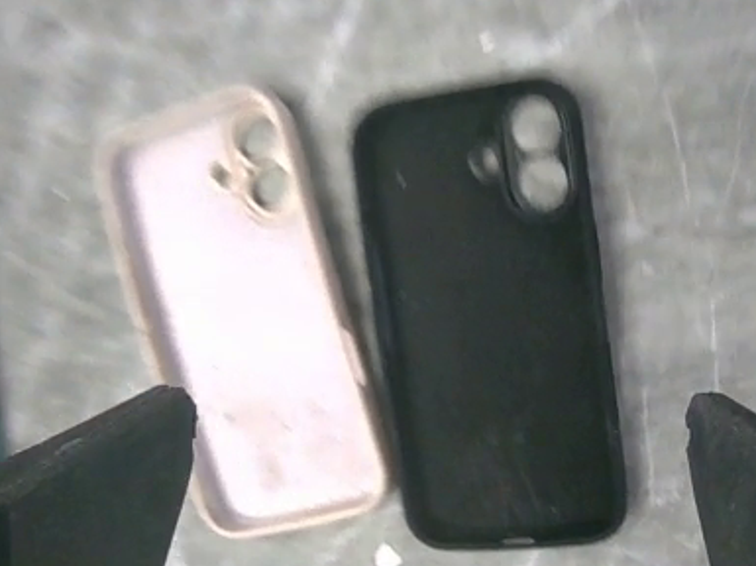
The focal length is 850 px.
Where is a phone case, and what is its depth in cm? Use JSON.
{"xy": [228, 280], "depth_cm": 30.8}
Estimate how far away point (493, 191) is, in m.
0.280
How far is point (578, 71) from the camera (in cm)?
27.0
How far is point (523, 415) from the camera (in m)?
0.285
